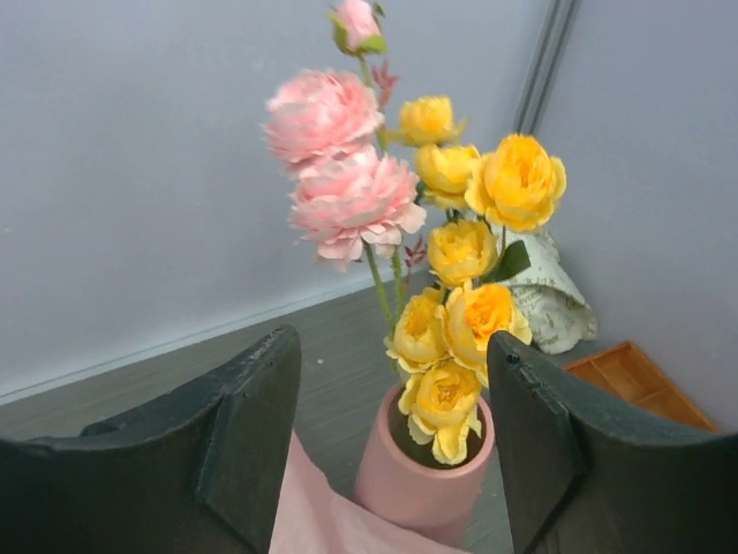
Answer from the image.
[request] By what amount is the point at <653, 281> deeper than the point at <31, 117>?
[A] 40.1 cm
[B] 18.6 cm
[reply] B
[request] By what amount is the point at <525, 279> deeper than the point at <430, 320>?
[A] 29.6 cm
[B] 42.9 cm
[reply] B
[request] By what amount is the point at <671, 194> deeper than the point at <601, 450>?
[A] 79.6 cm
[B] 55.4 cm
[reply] B
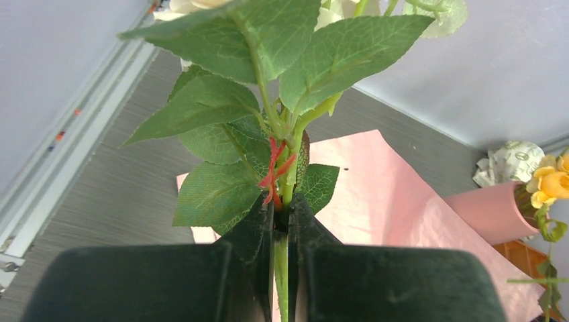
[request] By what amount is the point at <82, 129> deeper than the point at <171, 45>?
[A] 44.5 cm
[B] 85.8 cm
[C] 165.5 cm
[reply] A
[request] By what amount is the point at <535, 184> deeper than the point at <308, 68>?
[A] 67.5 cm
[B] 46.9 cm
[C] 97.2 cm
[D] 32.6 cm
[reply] D
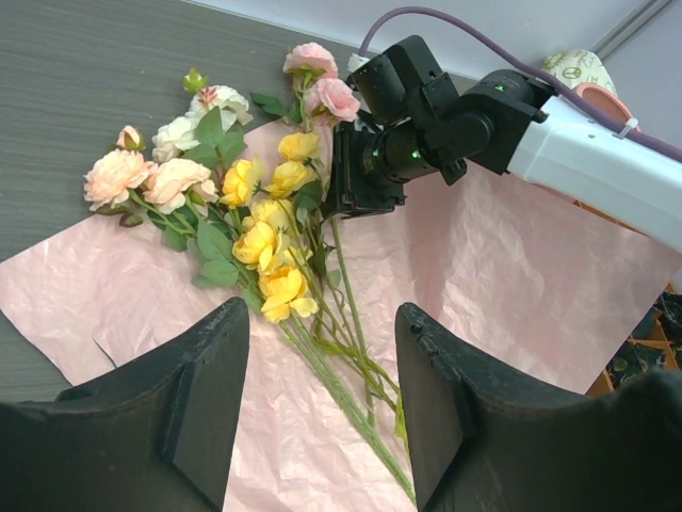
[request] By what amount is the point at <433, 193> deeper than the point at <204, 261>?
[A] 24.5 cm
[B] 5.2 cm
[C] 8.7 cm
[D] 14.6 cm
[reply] C
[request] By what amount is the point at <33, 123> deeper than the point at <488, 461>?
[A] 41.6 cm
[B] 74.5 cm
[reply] A
